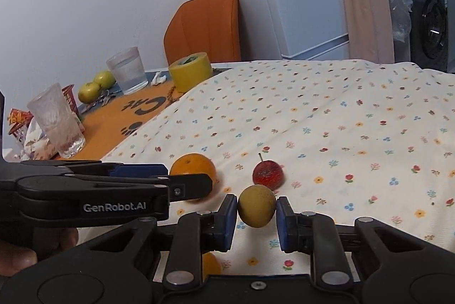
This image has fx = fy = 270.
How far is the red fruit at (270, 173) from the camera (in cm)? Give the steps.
Actual size ≈ 2.7 cm
Opposite edges: (254, 168), (284, 179)
Size in the image = √((284 − 254)² + (179 − 168)²) = 32 px
Distance = focal length × actual size ÷ size in the image = 270 × 2.7 ÷ 32 = 22.8 cm
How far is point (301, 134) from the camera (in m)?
0.266
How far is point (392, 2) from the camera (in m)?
1.041
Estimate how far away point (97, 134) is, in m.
0.438
